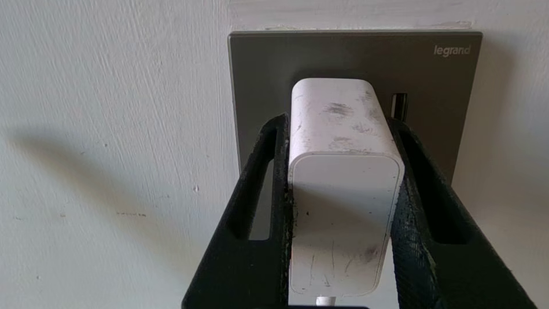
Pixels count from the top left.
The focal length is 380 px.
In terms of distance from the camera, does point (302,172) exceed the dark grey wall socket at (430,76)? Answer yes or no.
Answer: no
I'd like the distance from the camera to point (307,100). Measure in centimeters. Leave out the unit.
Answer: 11.8
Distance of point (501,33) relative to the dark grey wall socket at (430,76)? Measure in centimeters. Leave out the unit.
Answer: 3.5
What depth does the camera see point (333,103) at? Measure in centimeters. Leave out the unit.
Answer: 11.6
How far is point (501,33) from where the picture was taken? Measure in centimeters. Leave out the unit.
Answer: 13.9
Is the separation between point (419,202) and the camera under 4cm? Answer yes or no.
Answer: no
